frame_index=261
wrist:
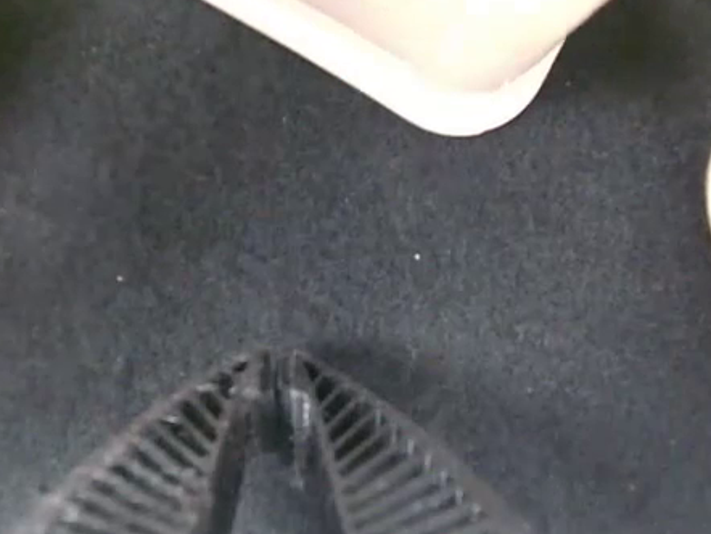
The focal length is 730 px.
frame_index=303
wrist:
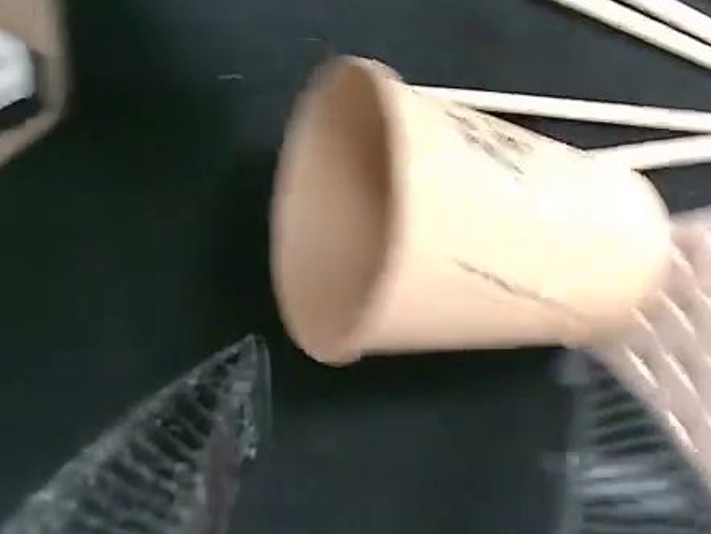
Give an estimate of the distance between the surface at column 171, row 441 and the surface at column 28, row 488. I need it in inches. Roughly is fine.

4 inches

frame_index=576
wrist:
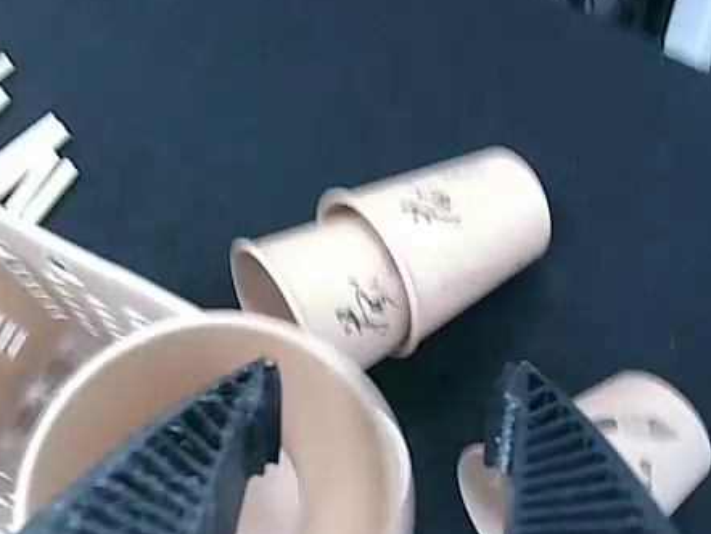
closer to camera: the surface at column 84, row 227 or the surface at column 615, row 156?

the surface at column 84, row 227

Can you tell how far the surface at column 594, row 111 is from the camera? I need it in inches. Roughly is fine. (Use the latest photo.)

15 inches

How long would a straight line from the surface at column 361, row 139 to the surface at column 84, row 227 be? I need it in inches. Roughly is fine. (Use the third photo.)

5 inches

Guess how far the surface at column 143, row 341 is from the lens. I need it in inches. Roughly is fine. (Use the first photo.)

5 inches

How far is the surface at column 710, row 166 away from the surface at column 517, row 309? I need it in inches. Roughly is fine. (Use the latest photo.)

5 inches

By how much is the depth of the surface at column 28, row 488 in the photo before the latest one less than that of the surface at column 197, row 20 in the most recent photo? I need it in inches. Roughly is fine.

7 inches

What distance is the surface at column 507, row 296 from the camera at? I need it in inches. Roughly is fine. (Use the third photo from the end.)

6 inches

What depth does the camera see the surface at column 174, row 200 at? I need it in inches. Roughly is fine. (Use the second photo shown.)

8 inches

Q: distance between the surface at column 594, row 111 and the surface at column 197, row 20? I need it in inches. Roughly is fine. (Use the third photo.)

8 inches

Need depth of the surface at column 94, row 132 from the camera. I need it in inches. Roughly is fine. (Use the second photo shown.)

8 inches

